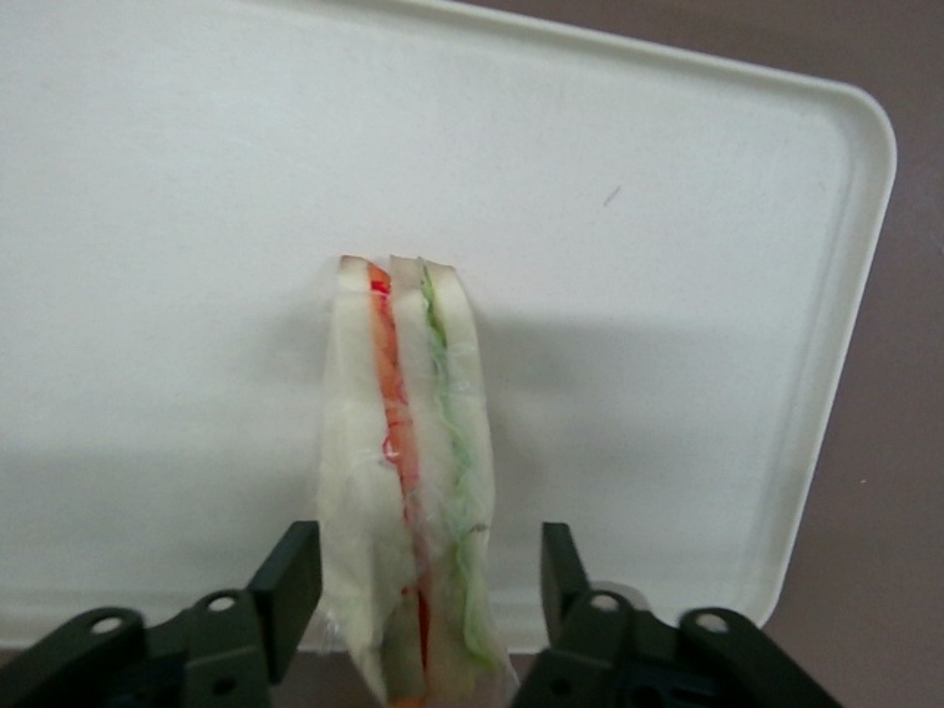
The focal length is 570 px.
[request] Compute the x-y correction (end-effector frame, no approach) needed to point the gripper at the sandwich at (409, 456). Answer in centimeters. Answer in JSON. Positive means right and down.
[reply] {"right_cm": -0.9, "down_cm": -2.0}
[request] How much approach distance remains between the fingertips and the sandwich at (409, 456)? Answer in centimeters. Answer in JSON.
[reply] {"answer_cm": 2.0}
